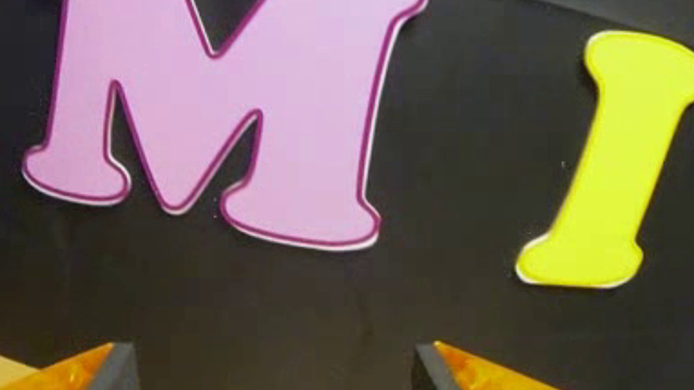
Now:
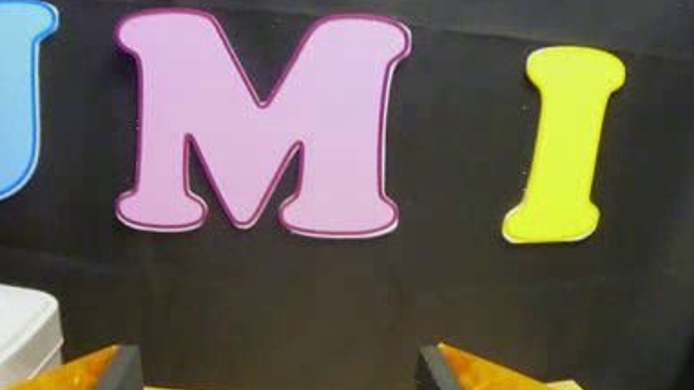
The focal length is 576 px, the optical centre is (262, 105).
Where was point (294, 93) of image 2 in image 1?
[259, 42]
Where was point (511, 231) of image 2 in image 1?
[528, 267]
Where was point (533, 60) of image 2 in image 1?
[595, 45]
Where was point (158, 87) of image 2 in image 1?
[85, 16]
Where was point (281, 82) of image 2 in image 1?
[244, 26]
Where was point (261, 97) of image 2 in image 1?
[215, 42]
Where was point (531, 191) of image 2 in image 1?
[564, 219]
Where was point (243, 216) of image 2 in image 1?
[174, 199]
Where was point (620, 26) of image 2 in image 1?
out of view
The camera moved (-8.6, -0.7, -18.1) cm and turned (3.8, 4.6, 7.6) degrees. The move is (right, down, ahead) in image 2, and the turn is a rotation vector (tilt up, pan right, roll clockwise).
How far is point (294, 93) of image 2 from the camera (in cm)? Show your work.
Same point in image 1: (259, 42)
Lens distortion: too large to triangulate
Estimated depth ≈ 67.4 cm
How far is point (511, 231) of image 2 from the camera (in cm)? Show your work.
Same point in image 1: (528, 267)
Lens distortion: too large to triangulate
Estimated depth ≈ 70.4 cm
